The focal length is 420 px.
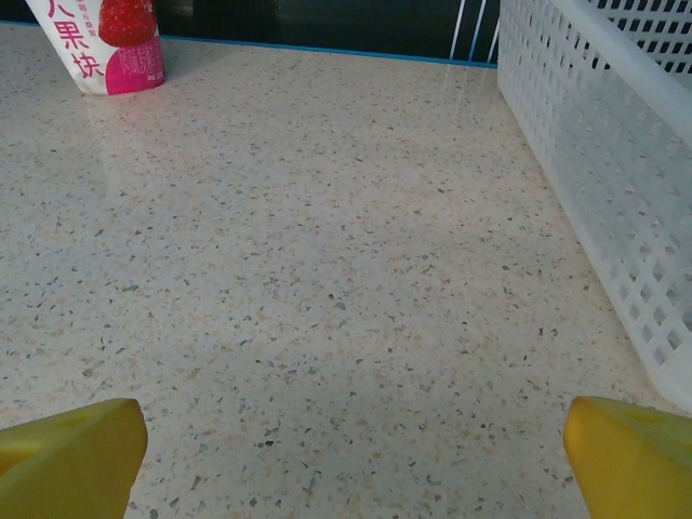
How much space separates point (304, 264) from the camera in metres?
0.217

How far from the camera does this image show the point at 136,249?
21.9cm

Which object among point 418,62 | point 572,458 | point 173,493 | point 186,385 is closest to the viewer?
point 572,458

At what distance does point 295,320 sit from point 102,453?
117 mm

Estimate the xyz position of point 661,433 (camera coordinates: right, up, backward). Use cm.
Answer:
(5.4, -2.9, -7.2)

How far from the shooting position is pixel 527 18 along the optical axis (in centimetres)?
26.4

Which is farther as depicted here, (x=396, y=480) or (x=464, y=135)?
(x=464, y=135)

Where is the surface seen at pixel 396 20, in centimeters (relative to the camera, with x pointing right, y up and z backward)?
(4.5, 22.8, -39.3)

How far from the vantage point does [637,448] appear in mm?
72

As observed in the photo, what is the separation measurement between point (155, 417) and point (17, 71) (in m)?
0.335

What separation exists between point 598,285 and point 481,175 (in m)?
0.099

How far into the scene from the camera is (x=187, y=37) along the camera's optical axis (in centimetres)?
42.2

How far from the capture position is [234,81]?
0.342 metres

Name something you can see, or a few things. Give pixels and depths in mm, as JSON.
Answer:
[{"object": "table", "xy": [323, 269], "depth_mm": 216}, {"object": "basket", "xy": [606, 163], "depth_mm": 192}]

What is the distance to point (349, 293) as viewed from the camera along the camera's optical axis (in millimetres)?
206

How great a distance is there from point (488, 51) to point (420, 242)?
0.912 feet

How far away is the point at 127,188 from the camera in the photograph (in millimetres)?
250
